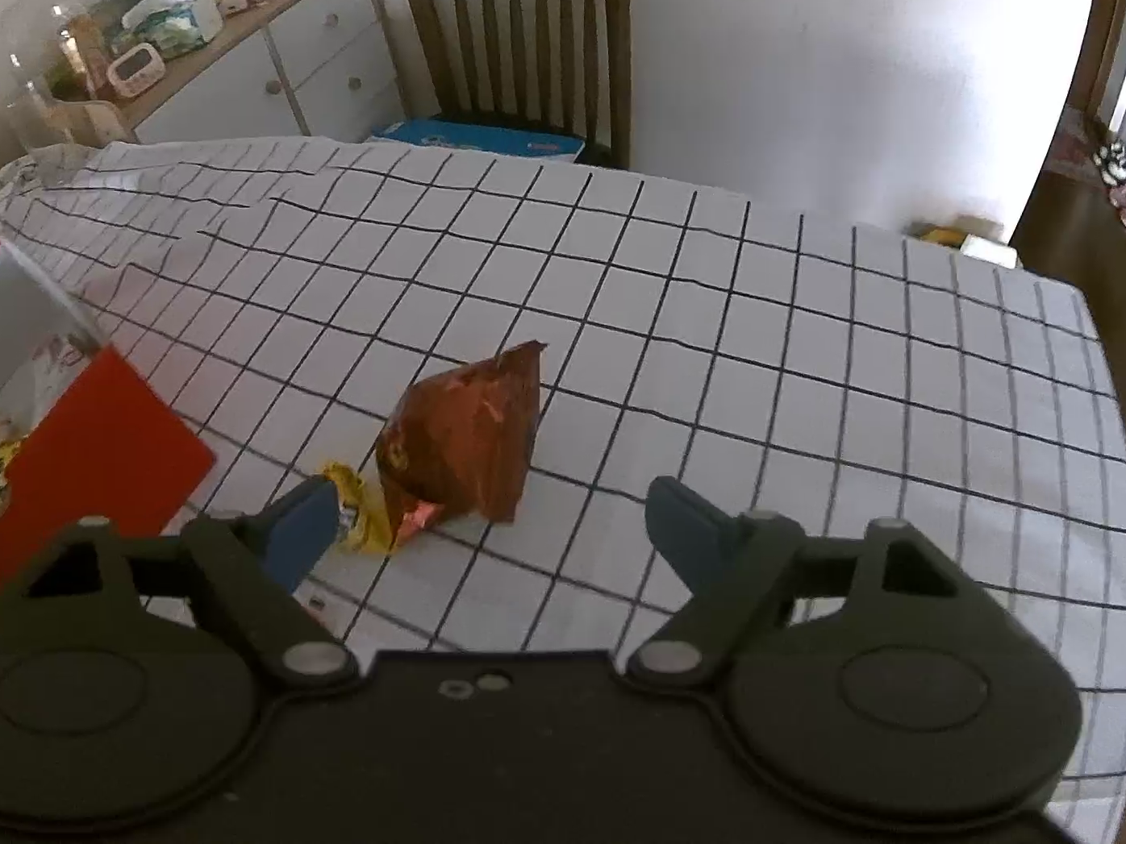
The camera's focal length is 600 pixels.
- How wide must the gripper open to fit around the brown bag at pixel x=468, y=434? Roughly is fine.
- 72mm.
- Could you figure out which of the brown bag at pixel x=468, y=434 and the wooden chair at pixel x=520, y=39 is farther away?
- The wooden chair.
- How far does the sideboard at pixel x=250, y=63 lie from the point of view of this shot? Roughly is fine.
- 766mm.
